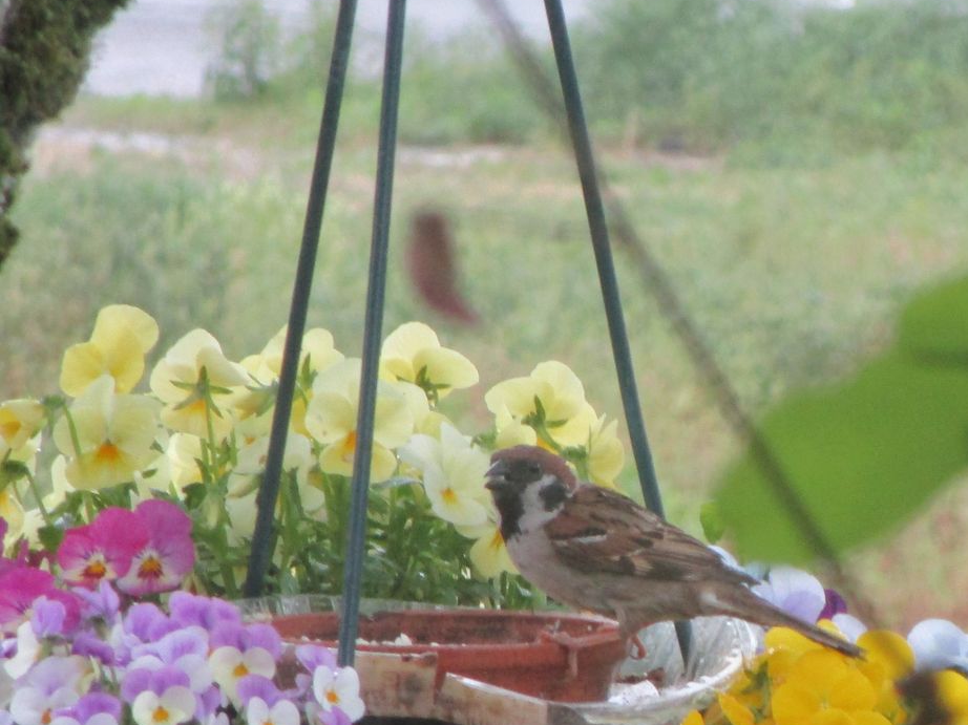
The range from the camera to the sparrow is 987 mm.
From the lens, the spot at [165, 524] is about 849 mm away.
Of the two, the spot at [691, 591] and the spot at [468, 695], the one nearest the camera is the spot at [468, 695].
Looking through the camera, the spot at [962, 303] is about 421 mm away.
The direct distance between the sparrow at [617, 552] and the spot at [468, 695] works out to 220 mm.
As the crow flies, the spot at [165, 524] to the spot at [962, 303] is 484 mm.
